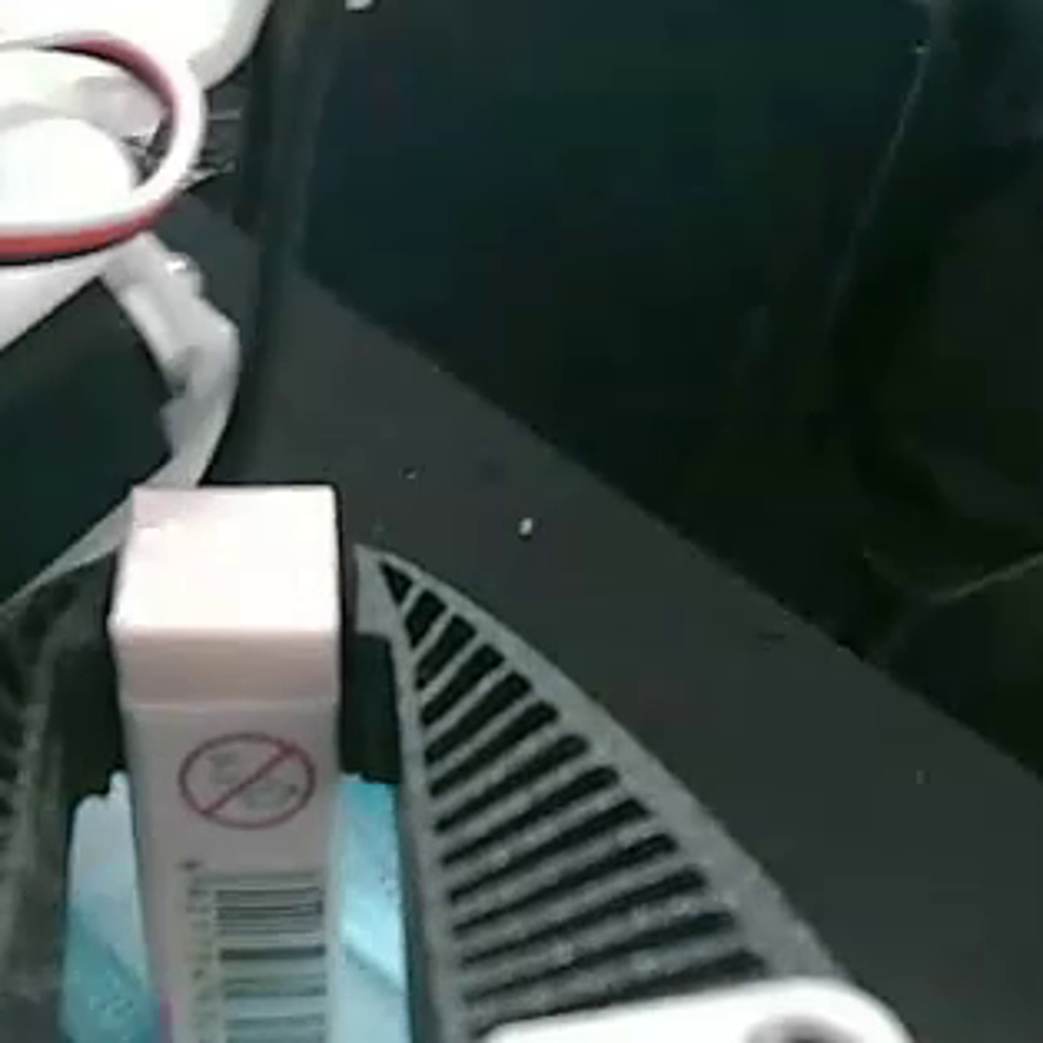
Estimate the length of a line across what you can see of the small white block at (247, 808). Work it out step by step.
Physical size ≈ 1.7 cm
Endpoints: (134, 808), (337, 808)
Size in pixels = 337 − 134 = 203 px
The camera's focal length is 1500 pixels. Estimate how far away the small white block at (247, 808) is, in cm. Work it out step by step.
Depth = focal length × physical size / size in pixels = 1500 × 1.7 / 203 = 12.6 cm
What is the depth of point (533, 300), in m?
0.70
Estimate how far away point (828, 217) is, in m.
0.60
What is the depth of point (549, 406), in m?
0.70
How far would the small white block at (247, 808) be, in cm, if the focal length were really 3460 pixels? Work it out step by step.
Depth = focal length × physical size / size in pixels = 3460 × 1.7 / 203 = 29.0 cm
